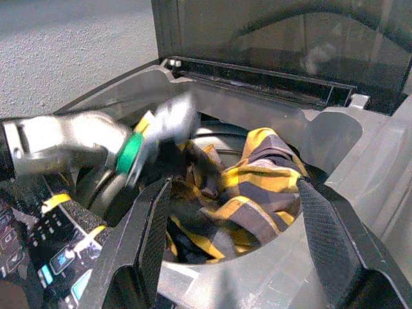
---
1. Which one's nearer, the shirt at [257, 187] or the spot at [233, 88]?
The shirt at [257, 187]
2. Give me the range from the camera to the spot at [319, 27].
310 millimetres
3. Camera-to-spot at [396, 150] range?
220 millimetres
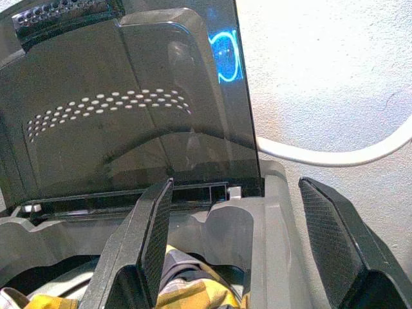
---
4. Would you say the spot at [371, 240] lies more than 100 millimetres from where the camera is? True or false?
False
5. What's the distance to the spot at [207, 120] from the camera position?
339 millimetres
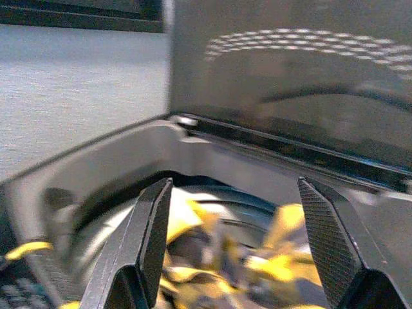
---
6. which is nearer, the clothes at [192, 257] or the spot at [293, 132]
The clothes at [192, 257]
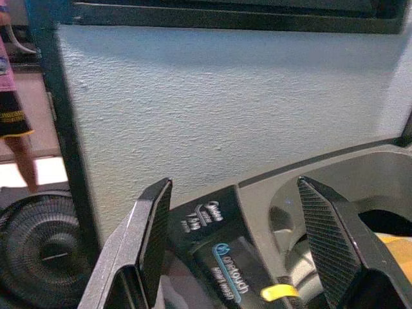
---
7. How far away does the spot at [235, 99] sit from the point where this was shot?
442 millimetres
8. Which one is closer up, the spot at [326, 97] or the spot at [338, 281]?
The spot at [338, 281]
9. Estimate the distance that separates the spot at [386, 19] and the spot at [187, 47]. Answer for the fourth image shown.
376 millimetres
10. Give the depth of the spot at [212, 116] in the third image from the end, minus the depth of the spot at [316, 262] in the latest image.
240 millimetres
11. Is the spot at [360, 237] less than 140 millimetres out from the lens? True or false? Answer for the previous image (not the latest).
True
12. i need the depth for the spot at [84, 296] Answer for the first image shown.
61 millimetres
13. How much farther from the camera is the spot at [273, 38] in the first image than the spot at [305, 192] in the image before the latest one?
261 millimetres
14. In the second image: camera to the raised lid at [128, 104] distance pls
362 millimetres
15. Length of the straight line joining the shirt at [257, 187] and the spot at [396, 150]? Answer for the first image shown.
151 millimetres
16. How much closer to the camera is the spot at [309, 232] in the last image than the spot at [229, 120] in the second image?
226 millimetres
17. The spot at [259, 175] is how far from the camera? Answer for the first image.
336 millimetres
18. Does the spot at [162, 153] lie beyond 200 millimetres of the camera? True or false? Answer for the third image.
True
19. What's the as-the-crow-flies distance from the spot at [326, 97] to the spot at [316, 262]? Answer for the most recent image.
479 millimetres
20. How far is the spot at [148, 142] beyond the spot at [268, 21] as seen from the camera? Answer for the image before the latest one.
93 millimetres
